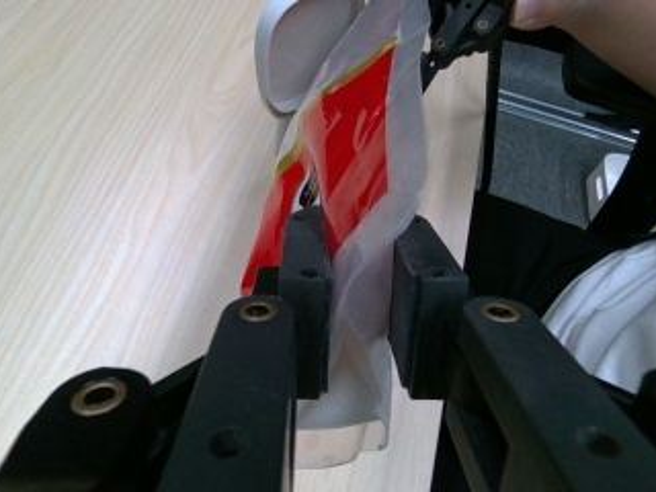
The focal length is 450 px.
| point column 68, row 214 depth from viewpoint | 351 mm |
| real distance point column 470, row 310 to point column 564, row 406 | 24 mm |
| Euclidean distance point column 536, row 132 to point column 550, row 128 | 53 mm |
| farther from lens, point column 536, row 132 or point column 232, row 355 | point column 536, row 132 |
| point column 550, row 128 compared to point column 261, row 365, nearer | point column 261, row 365 |
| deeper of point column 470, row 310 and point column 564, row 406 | point column 470, row 310 |
